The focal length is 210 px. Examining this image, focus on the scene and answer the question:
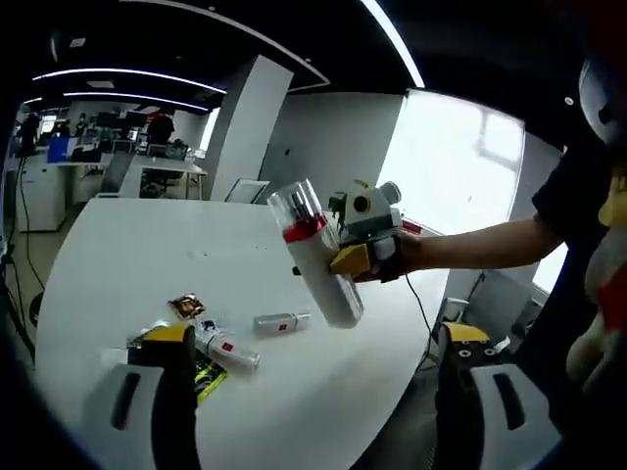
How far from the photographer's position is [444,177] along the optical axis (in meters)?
2.12

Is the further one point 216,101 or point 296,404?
point 216,101

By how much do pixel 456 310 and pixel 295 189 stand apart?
2375 millimetres

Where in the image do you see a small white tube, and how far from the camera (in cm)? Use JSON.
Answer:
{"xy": [226, 350], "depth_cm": 25.8}

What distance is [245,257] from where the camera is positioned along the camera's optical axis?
0.61 m

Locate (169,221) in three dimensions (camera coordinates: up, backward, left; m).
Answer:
(0.047, -0.644, 0.562)

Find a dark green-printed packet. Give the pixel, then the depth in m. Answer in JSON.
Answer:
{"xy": [206, 376], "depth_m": 0.217}

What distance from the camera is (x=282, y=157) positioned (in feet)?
11.75

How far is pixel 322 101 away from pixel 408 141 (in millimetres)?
1719

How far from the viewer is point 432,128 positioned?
213.0 cm

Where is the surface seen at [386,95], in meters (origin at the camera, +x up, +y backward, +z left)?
(2.040, -2.418, -1.021)

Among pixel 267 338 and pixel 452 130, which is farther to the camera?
pixel 452 130

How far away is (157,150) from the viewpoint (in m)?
2.50

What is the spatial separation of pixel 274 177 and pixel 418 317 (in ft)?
11.75

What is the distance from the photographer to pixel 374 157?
261.4 centimetres

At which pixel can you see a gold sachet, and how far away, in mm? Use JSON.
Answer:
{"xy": [187, 306], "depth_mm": 332}

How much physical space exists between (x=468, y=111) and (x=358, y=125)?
166.0cm

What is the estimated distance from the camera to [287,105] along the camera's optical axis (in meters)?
3.56

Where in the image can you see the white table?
(127, 265)

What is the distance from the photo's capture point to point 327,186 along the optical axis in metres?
3.05

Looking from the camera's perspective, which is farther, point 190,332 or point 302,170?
point 302,170
